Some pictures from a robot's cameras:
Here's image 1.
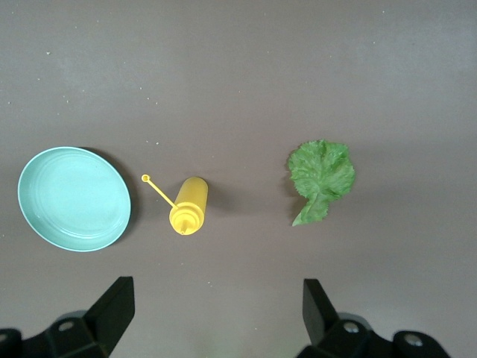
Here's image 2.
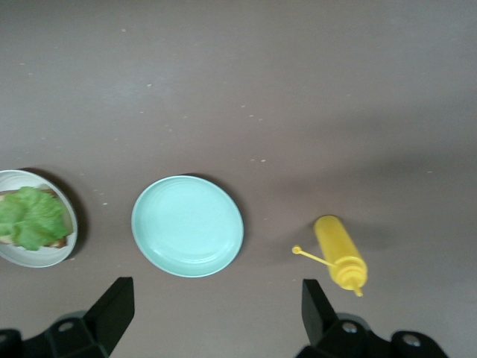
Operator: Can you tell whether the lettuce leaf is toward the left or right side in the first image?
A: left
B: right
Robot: B
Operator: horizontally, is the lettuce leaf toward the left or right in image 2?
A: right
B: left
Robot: B
